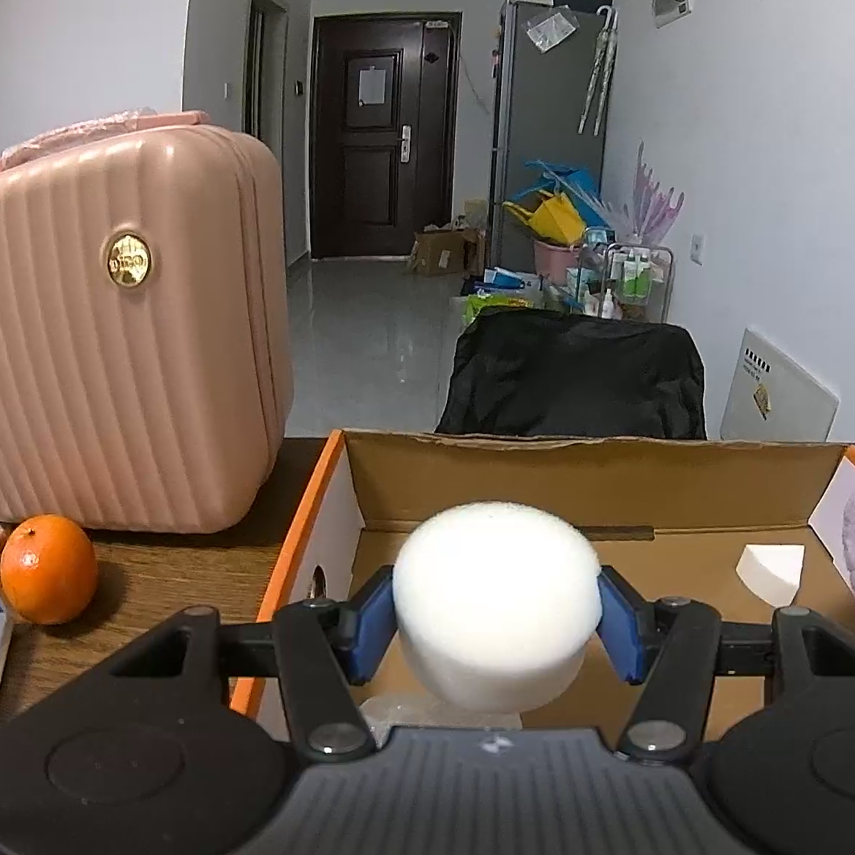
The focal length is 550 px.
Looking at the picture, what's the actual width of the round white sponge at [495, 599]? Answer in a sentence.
The real-world width of the round white sponge at [495, 599] is close to 4.9cm.
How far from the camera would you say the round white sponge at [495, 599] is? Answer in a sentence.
In this image, the depth of the round white sponge at [495, 599] is roughly 12.1cm.
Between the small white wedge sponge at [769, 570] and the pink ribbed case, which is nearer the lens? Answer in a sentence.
Of the pink ribbed case and the small white wedge sponge at [769, 570], the camera is closer to the pink ribbed case.
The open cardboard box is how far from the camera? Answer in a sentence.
In this image, the depth of the open cardboard box is roughly 31.7cm.
